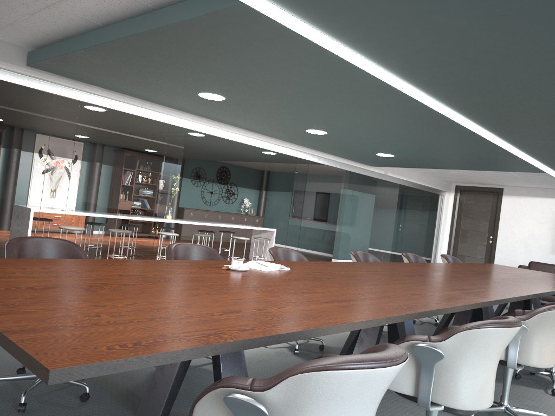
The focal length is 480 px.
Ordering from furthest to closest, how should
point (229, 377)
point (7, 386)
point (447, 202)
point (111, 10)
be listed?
point (447, 202) → point (111, 10) → point (7, 386) → point (229, 377)

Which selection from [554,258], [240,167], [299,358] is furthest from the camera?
[240,167]

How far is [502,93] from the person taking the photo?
3201mm

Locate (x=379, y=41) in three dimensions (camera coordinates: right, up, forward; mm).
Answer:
(542, 889, 2563)

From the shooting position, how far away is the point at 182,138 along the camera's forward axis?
219 inches

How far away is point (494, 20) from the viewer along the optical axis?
215 cm

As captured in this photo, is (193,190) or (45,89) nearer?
(45,89)

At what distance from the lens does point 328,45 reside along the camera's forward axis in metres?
2.68

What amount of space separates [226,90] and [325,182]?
3.77 metres

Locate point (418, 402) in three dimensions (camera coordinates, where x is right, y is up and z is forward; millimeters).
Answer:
(554, -763, 1887)

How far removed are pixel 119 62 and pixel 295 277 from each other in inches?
86.8

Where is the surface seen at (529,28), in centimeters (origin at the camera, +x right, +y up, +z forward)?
(114, 81, 218)

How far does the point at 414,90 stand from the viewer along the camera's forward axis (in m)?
3.34

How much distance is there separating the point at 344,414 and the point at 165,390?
1041mm

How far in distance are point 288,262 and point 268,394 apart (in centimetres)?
231

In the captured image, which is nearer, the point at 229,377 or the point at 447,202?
the point at 229,377

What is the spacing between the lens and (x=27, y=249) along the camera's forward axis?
8.27 feet

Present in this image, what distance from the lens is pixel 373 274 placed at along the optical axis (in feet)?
11.1

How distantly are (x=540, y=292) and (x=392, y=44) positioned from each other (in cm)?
231

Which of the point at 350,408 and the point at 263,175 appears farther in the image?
the point at 263,175

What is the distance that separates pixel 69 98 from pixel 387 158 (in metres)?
4.40

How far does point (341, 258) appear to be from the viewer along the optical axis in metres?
8.14

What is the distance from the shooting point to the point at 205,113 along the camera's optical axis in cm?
533
